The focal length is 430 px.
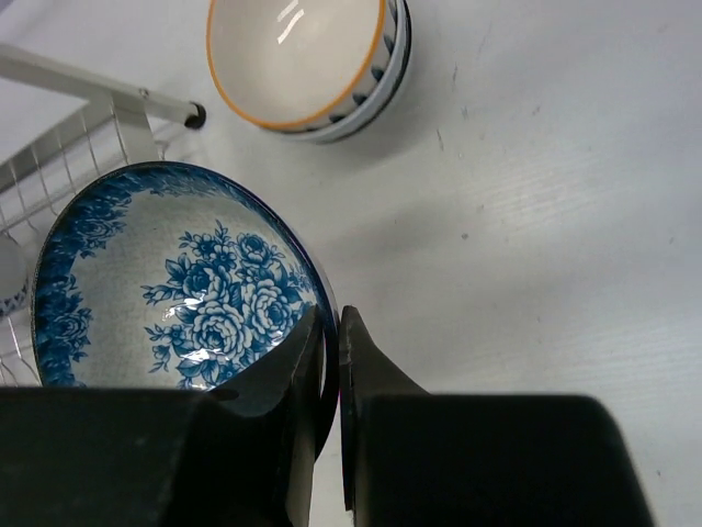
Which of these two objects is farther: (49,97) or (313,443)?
(49,97)

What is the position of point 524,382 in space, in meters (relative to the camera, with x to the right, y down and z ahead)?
(0.119, 0.077, 0.293)

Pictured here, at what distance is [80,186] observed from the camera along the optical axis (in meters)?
0.458

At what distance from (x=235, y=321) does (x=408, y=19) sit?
196 mm

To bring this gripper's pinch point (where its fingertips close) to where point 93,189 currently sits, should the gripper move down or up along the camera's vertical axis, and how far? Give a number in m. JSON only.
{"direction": "up", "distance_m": 0.043}

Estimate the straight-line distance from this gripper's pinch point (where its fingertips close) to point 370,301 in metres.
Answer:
0.186

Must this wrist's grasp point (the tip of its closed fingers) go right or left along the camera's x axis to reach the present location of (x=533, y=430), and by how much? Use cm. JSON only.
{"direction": "right", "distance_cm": 2.0}

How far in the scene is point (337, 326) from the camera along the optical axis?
129mm

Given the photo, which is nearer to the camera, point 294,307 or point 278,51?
point 294,307

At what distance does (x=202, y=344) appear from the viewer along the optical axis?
0.174 metres

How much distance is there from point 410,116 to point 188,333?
0.722 ft

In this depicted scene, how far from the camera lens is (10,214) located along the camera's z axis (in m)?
0.514

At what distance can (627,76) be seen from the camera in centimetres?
25.4

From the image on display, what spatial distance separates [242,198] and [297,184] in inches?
8.74

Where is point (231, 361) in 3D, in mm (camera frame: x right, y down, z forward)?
(-48, 37, 172)

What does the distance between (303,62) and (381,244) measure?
0.447 feet

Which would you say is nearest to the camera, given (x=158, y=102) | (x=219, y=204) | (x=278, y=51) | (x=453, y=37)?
(x=219, y=204)

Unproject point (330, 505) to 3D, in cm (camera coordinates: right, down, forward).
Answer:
(-1.8, 20.2, 36.6)

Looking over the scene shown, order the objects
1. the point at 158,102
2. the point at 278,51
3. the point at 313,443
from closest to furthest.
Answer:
the point at 313,443, the point at 278,51, the point at 158,102

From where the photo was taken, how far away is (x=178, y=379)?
175mm

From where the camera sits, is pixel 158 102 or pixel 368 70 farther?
pixel 158 102

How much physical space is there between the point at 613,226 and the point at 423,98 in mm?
151

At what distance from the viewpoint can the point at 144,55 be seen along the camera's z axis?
0.407 meters

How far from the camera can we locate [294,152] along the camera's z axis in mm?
350

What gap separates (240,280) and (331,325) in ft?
0.183

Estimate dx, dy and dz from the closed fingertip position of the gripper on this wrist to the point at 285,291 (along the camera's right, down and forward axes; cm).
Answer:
(-1.8, -0.9, 1.2)

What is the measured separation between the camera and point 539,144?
27.7 centimetres
